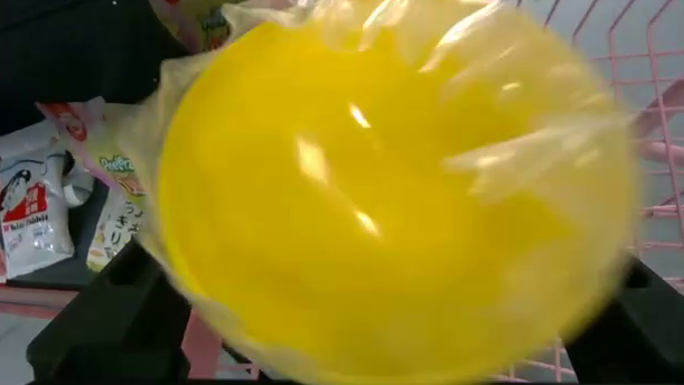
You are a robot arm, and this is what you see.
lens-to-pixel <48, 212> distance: 50 cm.
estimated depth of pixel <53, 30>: 44 cm.
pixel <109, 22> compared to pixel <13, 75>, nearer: Pixel <109, 22>.
